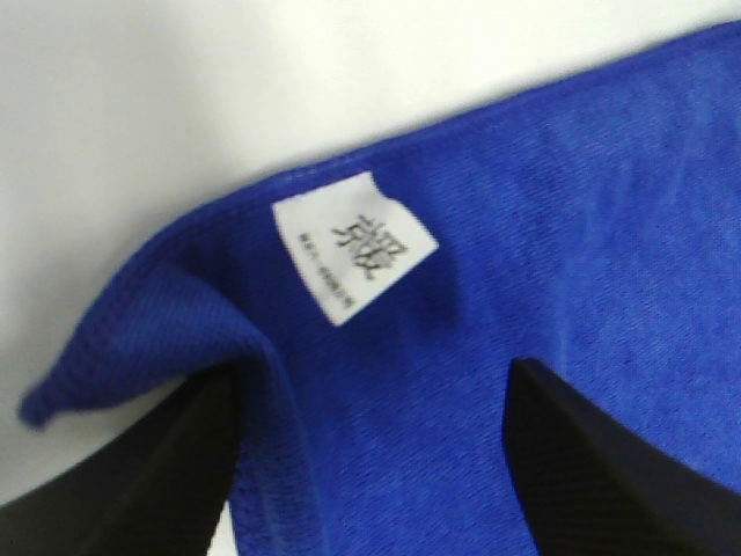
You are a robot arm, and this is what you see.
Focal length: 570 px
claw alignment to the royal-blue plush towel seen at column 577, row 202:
Right 58 mm / up 30 mm.
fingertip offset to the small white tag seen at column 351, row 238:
Left 3 mm / up 33 mm / forward 11 mm.
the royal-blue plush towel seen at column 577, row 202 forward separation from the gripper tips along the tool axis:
49 mm.
